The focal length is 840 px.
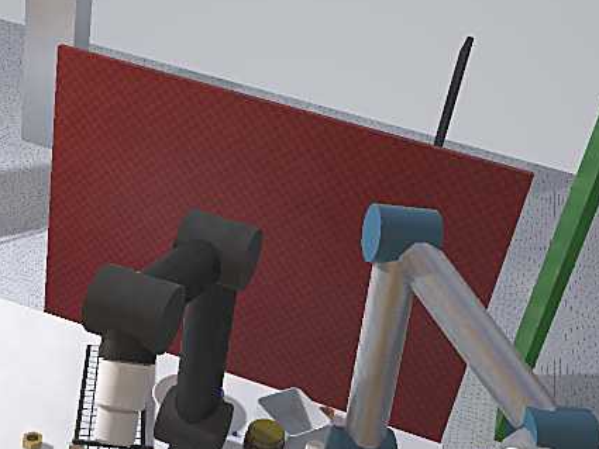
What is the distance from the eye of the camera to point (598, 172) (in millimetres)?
2465

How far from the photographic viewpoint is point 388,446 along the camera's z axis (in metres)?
1.34

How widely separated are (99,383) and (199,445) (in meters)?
0.34

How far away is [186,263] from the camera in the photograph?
1.16 metres

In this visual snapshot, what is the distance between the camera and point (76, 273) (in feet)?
6.89

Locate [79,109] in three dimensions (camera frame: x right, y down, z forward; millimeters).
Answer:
(-503, -263, 1918)

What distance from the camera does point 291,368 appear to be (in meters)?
2.03

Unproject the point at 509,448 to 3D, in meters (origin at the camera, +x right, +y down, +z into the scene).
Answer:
(0.290, 0.309, 1.143)

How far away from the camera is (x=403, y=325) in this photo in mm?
1295

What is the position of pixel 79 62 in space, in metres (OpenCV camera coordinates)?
(-0.490, -0.360, 1.873)

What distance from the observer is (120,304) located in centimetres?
107.6

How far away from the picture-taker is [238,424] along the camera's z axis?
166.1cm

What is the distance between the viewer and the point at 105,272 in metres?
1.10
